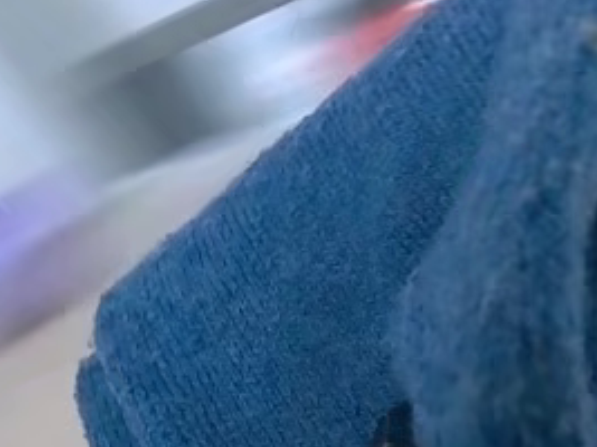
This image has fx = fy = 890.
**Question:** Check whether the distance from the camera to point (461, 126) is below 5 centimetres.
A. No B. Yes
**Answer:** A. No

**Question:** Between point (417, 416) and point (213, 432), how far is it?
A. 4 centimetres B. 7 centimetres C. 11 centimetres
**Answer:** A. 4 centimetres

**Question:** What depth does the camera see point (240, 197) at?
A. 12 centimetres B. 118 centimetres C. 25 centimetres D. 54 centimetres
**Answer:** A. 12 centimetres

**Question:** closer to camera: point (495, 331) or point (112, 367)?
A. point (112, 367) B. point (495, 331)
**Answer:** B. point (495, 331)

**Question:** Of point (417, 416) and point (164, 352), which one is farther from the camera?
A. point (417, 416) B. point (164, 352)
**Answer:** B. point (164, 352)

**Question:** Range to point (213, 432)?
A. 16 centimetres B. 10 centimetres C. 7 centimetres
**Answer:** B. 10 centimetres

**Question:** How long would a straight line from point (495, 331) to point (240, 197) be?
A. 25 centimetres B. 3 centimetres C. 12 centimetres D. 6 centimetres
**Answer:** D. 6 centimetres

